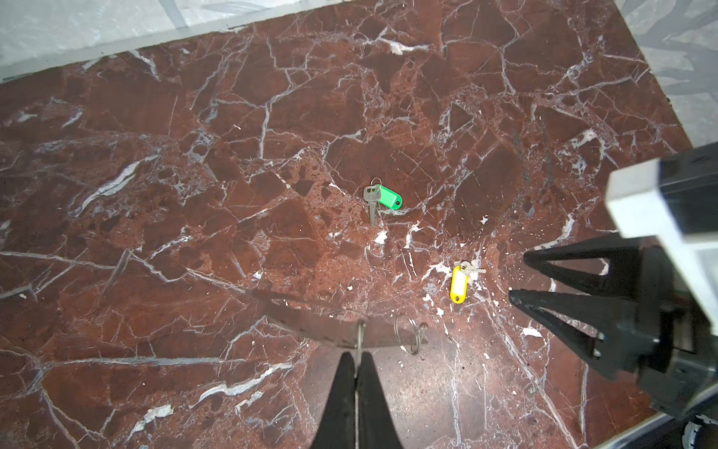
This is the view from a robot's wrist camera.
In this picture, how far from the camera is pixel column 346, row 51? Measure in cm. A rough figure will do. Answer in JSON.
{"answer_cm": 41}
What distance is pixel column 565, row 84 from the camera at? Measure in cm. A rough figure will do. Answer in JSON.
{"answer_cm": 43}
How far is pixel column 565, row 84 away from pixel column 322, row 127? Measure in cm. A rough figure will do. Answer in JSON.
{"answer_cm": 42}
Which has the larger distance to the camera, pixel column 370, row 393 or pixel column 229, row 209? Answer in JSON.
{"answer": "pixel column 229, row 209"}
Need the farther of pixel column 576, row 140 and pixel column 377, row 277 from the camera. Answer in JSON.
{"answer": "pixel column 576, row 140"}
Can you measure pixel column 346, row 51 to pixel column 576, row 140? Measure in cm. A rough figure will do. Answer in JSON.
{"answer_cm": 40}
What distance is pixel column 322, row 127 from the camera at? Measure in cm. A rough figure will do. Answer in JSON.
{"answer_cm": 38}
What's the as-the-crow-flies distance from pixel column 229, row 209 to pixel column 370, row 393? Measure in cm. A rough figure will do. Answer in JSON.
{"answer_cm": 34}
